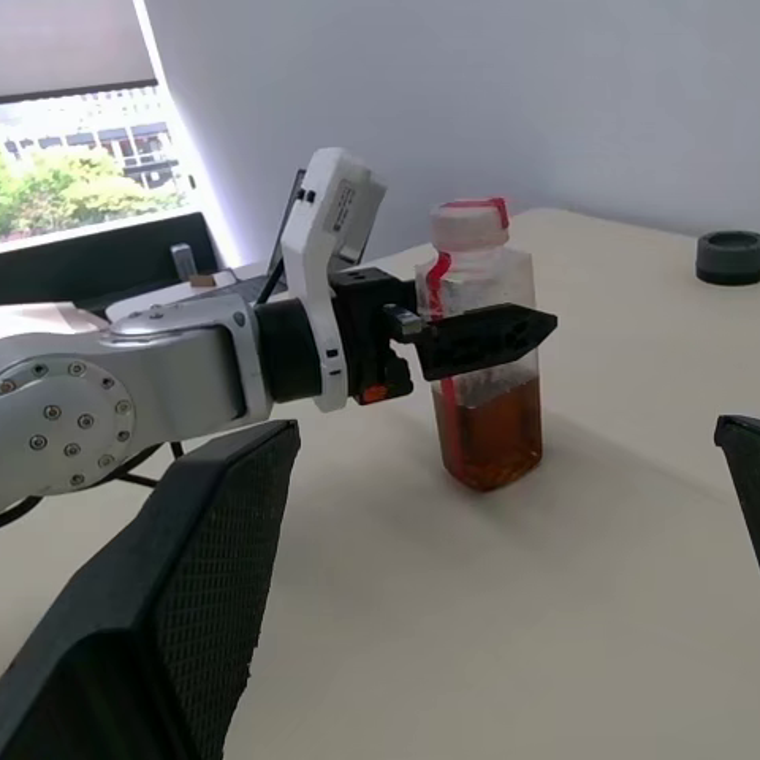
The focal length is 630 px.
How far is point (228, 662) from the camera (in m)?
0.07
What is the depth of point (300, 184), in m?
0.29
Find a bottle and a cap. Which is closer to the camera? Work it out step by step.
Bottle: at (488, 407), depth ~ 34.0 cm
Cap: at (466, 225), depth ~ 30.1 cm
Comparison: 30.1 < 34.0
Answer: cap
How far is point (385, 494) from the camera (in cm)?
37.8
